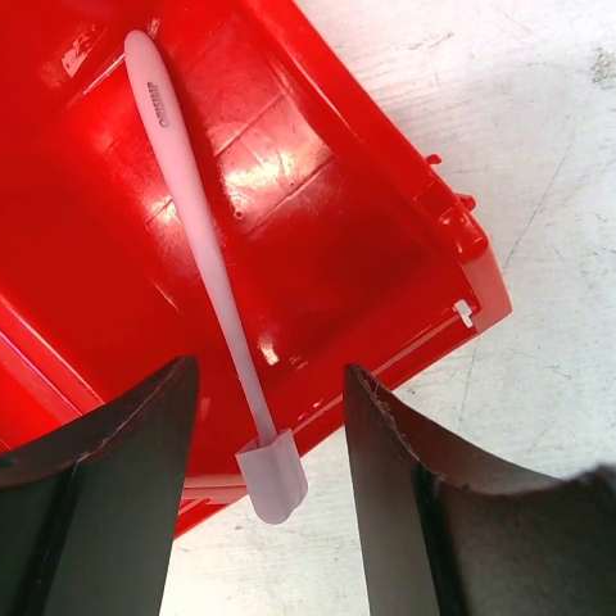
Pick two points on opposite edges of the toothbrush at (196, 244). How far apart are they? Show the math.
Physical size ≈ 18.1 cm
Opposite edges: (127, 35), (287, 516)
Size in pixels = √((287 − 127)² + (516 − 35)²) = 507 px
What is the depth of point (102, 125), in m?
0.201
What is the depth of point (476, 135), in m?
0.189
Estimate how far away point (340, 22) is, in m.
0.184
